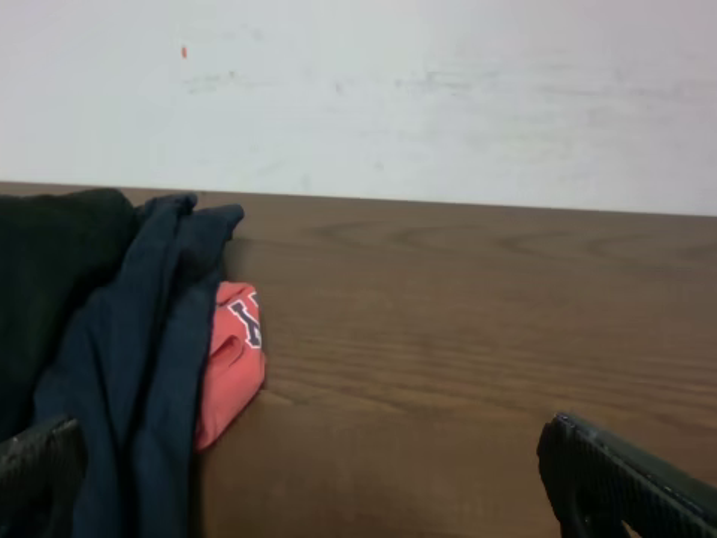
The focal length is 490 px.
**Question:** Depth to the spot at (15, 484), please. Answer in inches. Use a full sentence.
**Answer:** Judging by eye, the spot at (15, 484) is 2.7 inches from the camera.

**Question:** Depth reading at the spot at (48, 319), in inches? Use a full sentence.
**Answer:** From the lens, the spot at (48, 319) is about 9.3 inches away.

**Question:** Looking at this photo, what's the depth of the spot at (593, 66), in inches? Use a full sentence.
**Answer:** The camera sees the spot at (593, 66) at a depth of 21.7 inches.

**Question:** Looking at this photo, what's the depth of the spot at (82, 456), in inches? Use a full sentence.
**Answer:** From the viewpoint of this photo, the spot at (82, 456) is 3.6 inches away.

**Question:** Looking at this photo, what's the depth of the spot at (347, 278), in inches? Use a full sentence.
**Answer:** From the viewpoint of this photo, the spot at (347, 278) is 18.0 inches away.

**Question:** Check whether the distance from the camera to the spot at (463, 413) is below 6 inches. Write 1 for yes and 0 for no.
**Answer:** 0

